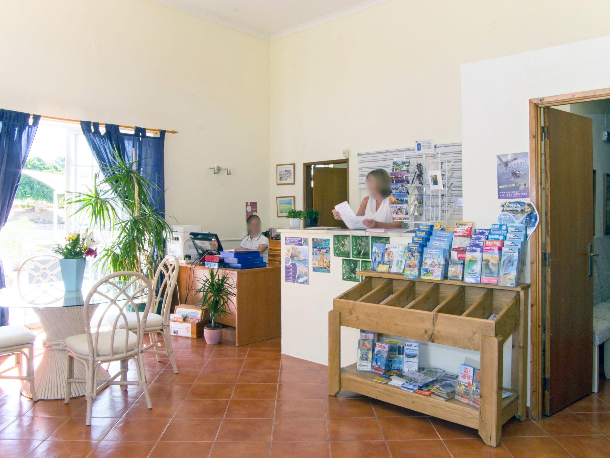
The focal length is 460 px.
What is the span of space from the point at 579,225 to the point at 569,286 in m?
0.49

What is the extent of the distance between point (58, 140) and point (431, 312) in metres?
4.60

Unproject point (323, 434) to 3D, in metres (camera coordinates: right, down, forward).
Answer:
(0.12, 1.28, 2.88)

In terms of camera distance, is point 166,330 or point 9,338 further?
point 166,330

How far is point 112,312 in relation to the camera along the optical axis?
5.56m

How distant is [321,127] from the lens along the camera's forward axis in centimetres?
657

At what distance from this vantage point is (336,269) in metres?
4.06

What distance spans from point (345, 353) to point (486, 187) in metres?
1.78

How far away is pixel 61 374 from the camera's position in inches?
139

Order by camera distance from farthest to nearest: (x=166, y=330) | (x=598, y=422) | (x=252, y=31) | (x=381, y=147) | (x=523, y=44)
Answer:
(x=252, y=31)
(x=381, y=147)
(x=523, y=44)
(x=166, y=330)
(x=598, y=422)

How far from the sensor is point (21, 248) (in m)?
5.17

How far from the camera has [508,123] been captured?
10.5 feet

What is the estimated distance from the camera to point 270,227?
739cm

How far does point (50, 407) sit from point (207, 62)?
15.9 feet

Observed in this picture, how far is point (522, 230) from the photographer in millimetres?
3051

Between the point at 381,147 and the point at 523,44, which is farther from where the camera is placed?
the point at 381,147

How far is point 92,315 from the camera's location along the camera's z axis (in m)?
3.26

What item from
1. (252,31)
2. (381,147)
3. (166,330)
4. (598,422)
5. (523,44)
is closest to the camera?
(598,422)

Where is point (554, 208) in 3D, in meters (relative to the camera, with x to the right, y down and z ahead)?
(1.69, -0.14, 3.13)

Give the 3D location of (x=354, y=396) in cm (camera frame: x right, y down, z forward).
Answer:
(38, 126, 350)

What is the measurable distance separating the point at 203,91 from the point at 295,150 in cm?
156

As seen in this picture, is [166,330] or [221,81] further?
[221,81]

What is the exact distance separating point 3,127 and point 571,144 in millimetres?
5155
